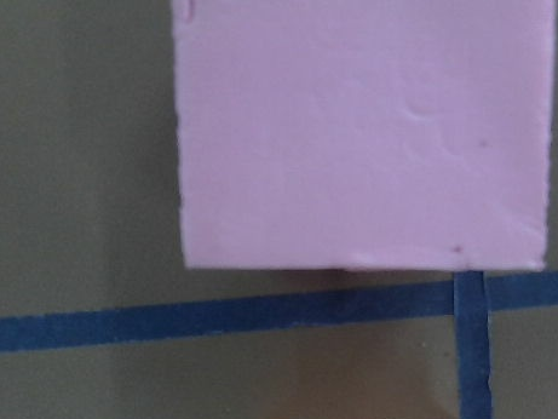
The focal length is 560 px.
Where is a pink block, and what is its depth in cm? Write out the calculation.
Location: (364, 128)
Edge pixels: (179, 130), (548, 130)
Apparent span = 548 - 179 = 369 px
Actual span ≈ 6.2 cm
Distance from the camera = focal length × actual span / apparent span = 560 × 6.2 / 369 = 9.4 cm
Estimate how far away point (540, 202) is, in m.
0.097
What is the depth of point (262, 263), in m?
0.096
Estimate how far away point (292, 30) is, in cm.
9.1
